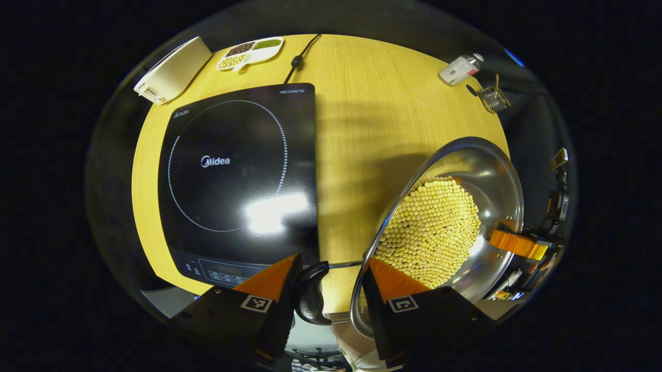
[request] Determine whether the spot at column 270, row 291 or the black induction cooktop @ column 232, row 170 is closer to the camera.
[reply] I'd say the spot at column 270, row 291.
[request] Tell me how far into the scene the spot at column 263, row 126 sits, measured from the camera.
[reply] That's 14.5 centimetres.
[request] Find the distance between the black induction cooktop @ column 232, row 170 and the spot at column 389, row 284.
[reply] Looks like 16.9 centimetres.
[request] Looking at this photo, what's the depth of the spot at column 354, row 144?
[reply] I'd say 17.7 centimetres.
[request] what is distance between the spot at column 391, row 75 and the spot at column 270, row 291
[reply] 32.2 centimetres
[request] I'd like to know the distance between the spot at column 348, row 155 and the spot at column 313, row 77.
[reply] It comes to 13.7 centimetres.
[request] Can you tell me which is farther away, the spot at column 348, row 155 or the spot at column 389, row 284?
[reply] The spot at column 348, row 155 is the farther one.
